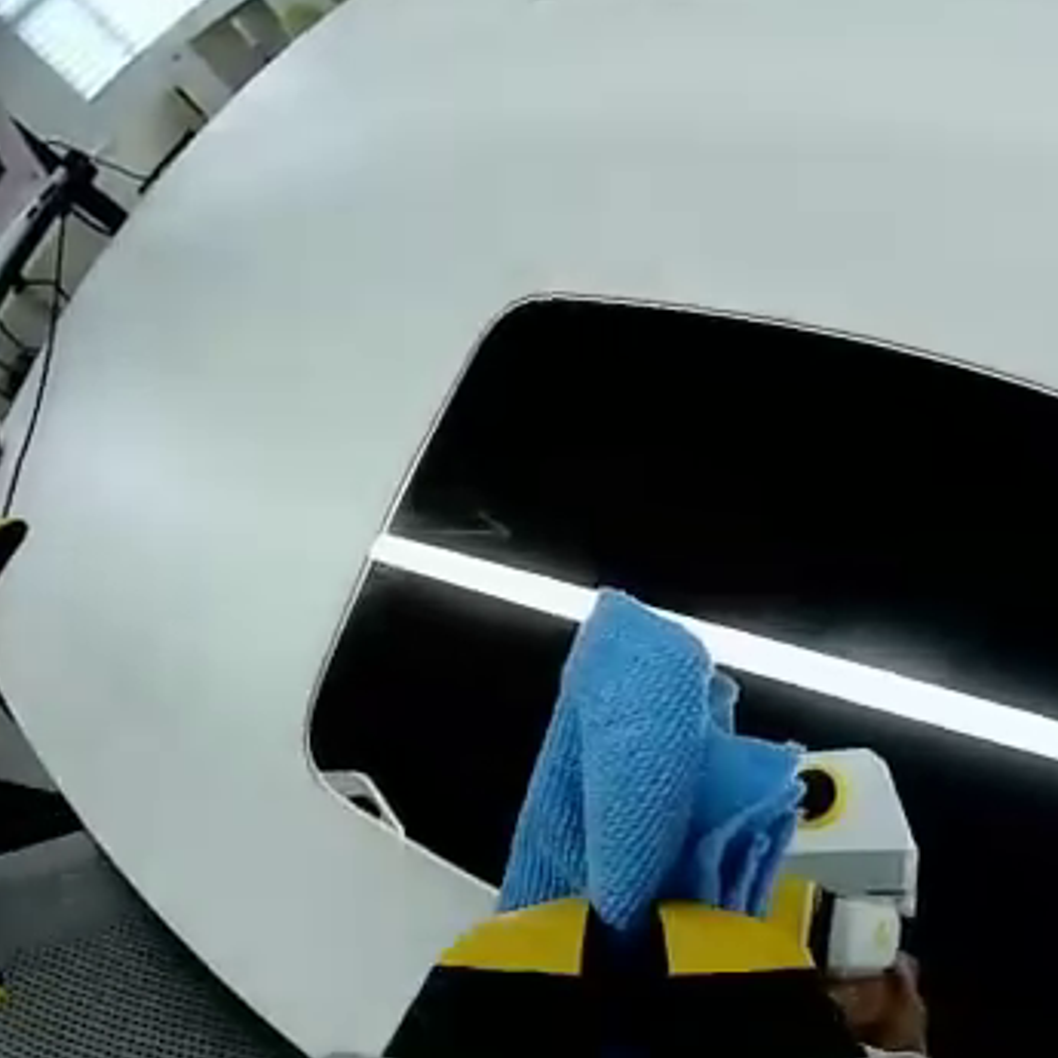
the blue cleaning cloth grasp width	47 mm.
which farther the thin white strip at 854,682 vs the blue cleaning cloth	The thin white strip.
